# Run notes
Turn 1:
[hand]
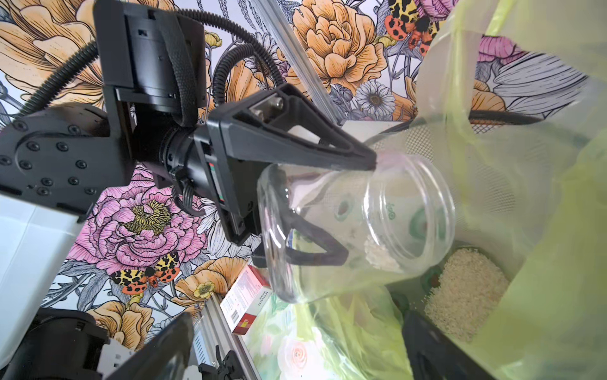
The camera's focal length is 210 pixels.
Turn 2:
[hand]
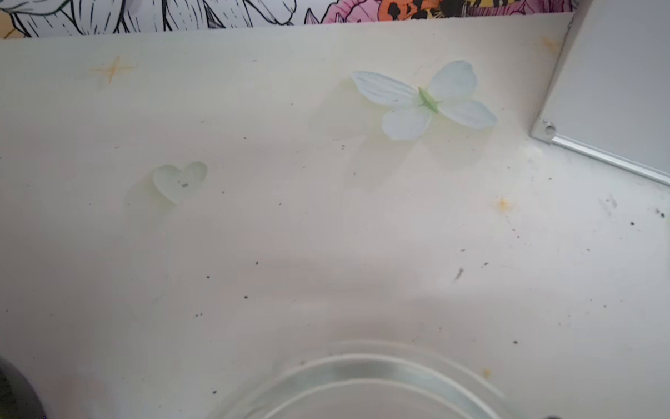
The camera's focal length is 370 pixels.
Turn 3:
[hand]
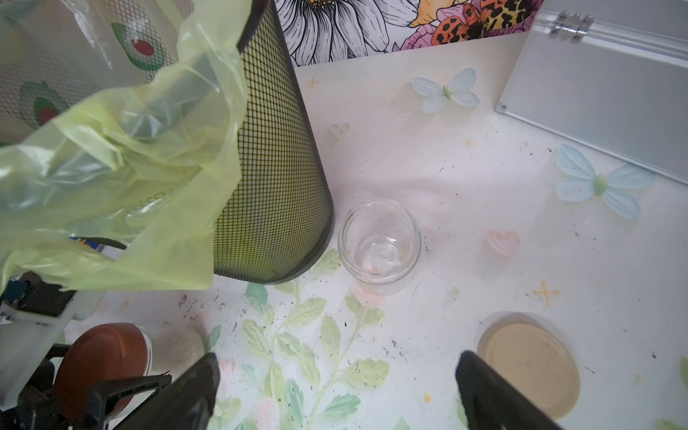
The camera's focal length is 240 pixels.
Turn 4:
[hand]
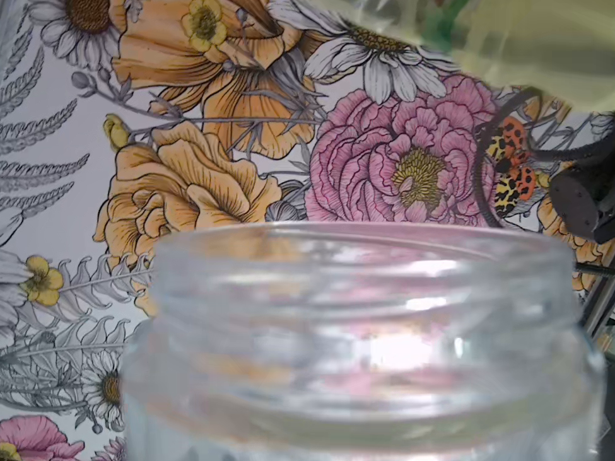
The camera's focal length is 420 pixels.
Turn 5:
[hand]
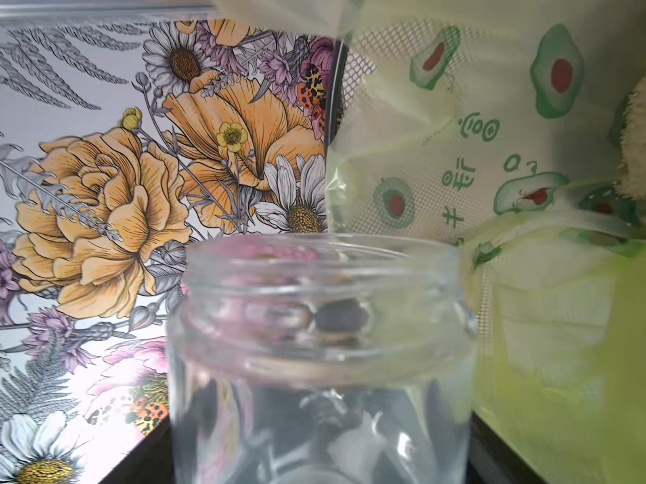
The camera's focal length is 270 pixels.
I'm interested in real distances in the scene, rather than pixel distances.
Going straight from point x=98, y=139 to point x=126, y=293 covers 27.5 cm.
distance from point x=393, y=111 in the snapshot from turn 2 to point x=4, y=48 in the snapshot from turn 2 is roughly 32.0 cm
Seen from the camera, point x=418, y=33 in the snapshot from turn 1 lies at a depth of 40.3 cm.
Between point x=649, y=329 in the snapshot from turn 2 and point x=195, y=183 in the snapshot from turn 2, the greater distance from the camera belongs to point x=195, y=183 in the snapshot from turn 2.
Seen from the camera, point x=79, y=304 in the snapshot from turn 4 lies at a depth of 66.1 cm.
